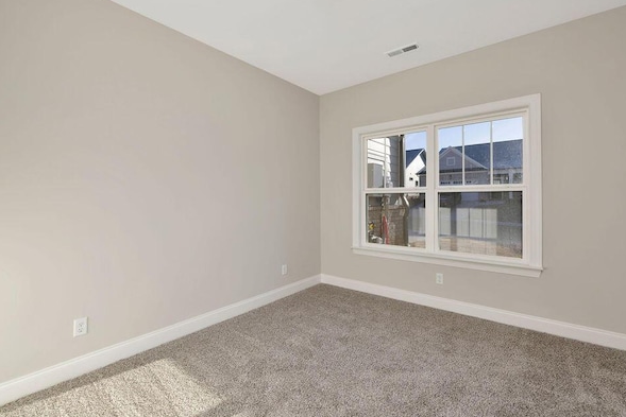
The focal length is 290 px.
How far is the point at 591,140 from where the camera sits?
2396mm

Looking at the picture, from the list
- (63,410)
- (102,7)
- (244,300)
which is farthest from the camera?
(244,300)

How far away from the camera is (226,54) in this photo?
2983 millimetres

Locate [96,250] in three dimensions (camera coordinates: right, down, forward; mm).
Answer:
(-1581, 309, 2172)

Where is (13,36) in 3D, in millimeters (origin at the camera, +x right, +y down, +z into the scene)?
(-1839, -1057, 1804)

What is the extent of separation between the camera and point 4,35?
178 centimetres

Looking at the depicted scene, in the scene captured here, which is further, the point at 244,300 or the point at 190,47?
the point at 244,300

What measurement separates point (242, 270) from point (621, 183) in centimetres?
343

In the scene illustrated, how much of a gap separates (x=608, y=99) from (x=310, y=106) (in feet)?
9.88

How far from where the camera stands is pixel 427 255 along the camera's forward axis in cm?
328

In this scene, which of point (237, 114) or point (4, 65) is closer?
point (4, 65)

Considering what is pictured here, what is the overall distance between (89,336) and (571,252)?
12.7 ft

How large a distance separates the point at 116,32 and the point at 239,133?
127 centimetres

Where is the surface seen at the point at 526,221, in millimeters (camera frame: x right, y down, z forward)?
(1994, 118, 2722)

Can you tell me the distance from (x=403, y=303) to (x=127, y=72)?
3.47 metres

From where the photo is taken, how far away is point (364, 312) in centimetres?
316

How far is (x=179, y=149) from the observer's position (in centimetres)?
262

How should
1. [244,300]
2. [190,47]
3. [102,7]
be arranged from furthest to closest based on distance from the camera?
[244,300], [190,47], [102,7]

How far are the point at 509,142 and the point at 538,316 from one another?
5.39 feet

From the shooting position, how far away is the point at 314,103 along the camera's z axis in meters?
4.10

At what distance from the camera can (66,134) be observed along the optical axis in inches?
79.6

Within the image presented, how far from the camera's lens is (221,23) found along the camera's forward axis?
8.15ft
